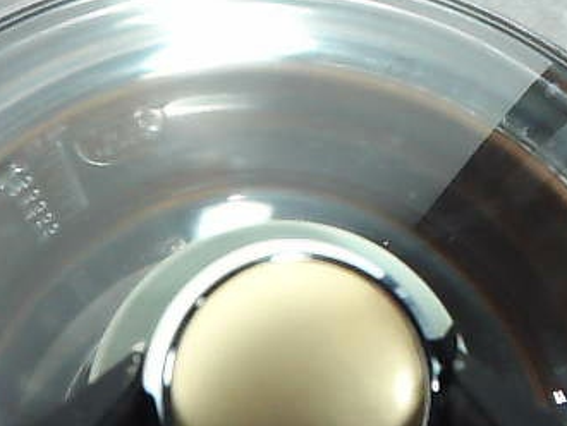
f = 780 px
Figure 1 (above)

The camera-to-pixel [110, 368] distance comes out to 0.120 meters.
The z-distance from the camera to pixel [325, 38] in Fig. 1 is 0.187 meters.
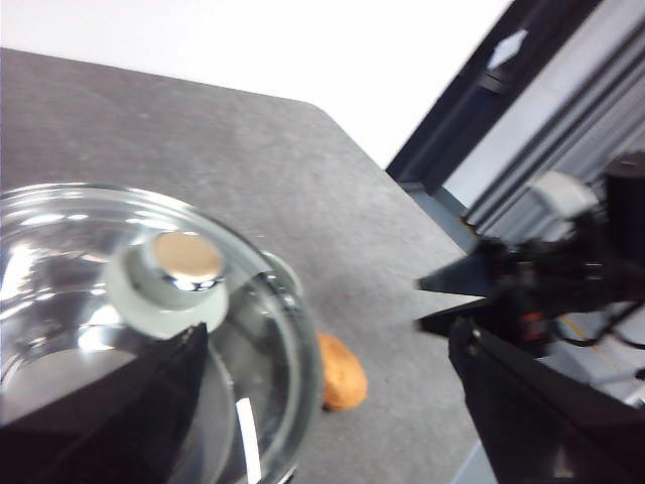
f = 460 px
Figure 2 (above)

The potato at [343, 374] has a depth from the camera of 0.482 meters.
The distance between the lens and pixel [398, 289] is 0.755 meters.
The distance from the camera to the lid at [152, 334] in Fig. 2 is 0.241 meters.
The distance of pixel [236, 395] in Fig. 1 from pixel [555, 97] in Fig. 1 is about 0.118 meters.
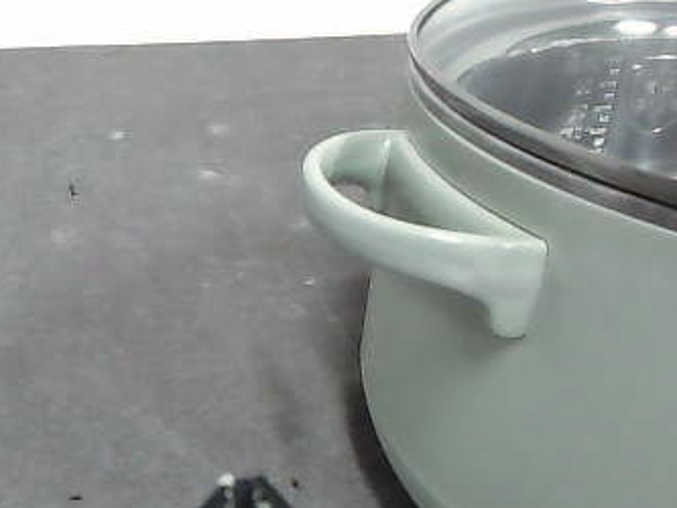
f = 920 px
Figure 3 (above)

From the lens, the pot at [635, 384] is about 0.192 meters away.
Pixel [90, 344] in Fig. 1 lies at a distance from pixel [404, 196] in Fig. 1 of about 0.084 meters.
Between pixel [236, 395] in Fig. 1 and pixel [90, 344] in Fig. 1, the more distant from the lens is pixel [90, 344] in Fig. 1.
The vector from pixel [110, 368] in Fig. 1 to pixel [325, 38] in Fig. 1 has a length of 0.100 meters.
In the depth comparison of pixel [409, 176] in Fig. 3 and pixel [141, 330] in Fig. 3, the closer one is pixel [409, 176] in Fig. 3.
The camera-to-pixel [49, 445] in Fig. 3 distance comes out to 0.314 meters.
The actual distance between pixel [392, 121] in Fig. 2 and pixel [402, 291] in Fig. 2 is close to 0.971 meters.
